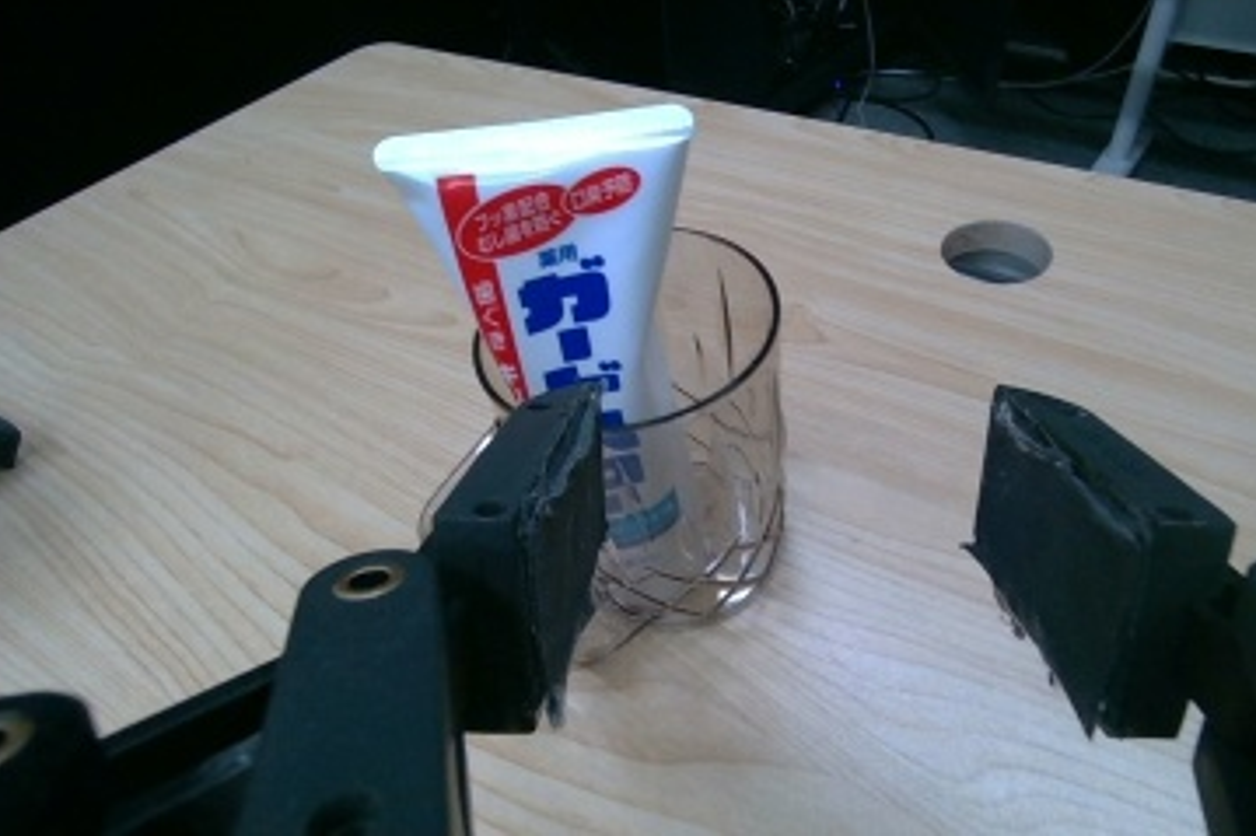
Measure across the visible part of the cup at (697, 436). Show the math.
Actual span ≈ 11.7 cm
Edges: (676, 624), (721, 239)
Span in the image = √((721 − 676)² + (624 − 239)²) = 388 px
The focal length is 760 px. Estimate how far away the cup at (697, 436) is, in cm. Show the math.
Distance from the camera = focal length × actual span ÷ span in the image = 760 × 11.7 ÷ 388 = 22.9 cm
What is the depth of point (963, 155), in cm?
41.1
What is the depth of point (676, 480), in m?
0.18
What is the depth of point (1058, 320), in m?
0.32
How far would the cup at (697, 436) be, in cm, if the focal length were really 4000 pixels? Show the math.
Distance from the camera = focal length × actual span ÷ span in the image = 4000 × 11.7 ÷ 388 = 120.6 cm
